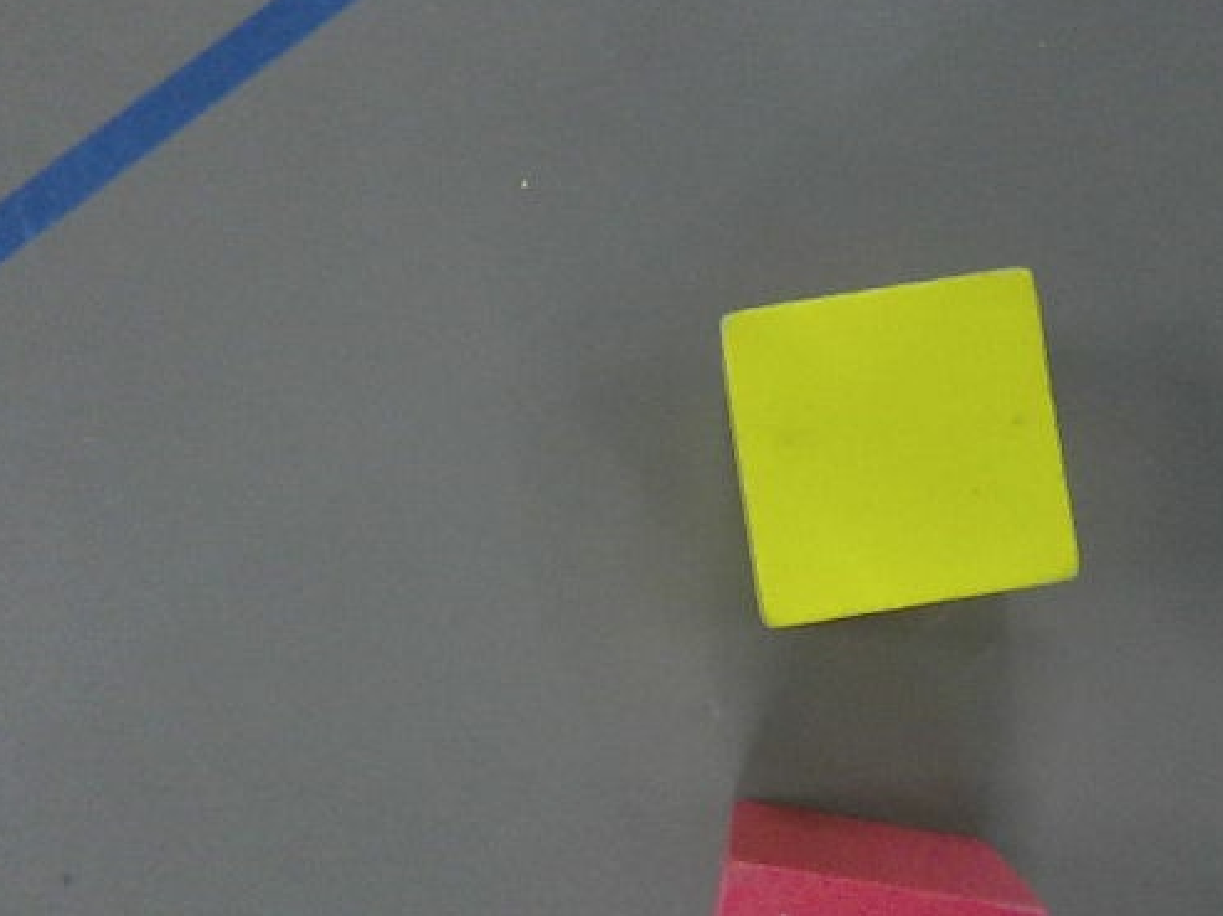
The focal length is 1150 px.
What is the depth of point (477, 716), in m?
0.22
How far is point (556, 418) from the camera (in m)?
0.23
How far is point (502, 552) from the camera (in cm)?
22.5
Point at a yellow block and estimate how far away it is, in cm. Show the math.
Location: (891, 408)
Opposite edges: (740, 471), (1056, 421)
Size in the image = √((1056 - 740)² + (471 - 421)²) = 320 px
Real size ≈ 4.9 cm
Distance from the camera = focal length × real size / size in the image = 1150 × 4.9 / 320 = 17.6 cm
